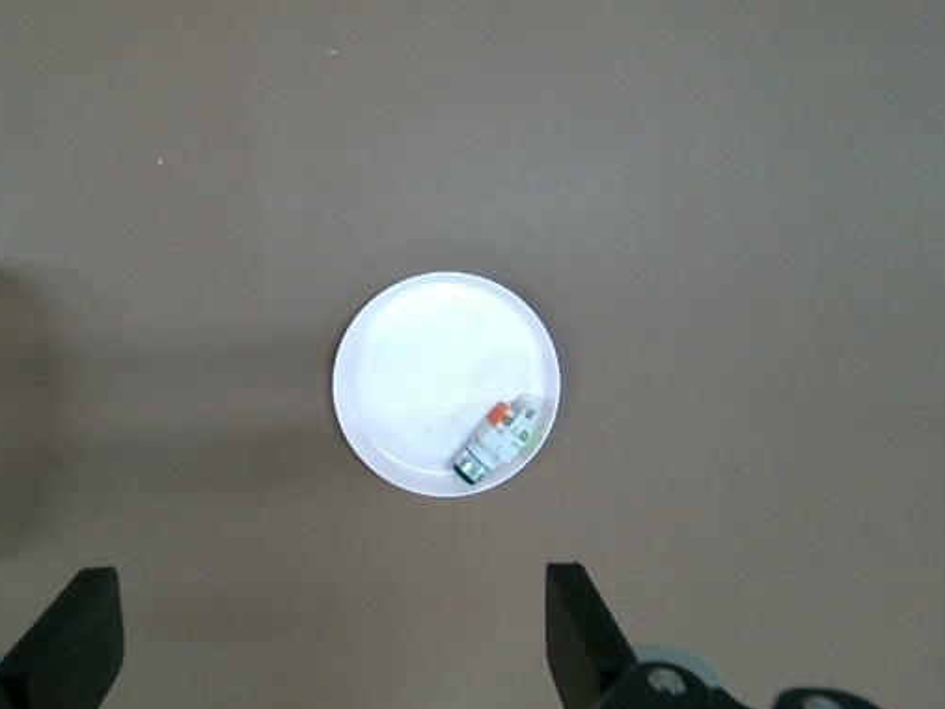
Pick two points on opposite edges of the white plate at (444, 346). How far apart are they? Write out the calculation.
Actual size ≈ 18.4 cm
Edge pixels: (334, 384), (560, 384)
Apparent size = 560 - 334 = 226 px
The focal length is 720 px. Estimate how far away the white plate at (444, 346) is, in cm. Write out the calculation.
Depth = focal length * actual size / apparent size = 720 * 18.4 / 226 = 58.6 cm
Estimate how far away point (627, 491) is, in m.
0.609
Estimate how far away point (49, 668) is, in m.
0.116
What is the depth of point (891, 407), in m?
0.599
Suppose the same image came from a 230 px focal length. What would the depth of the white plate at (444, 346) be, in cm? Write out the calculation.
Depth = focal length * actual size / apparent size = 230 * 18.4 / 226 = 18.7 cm
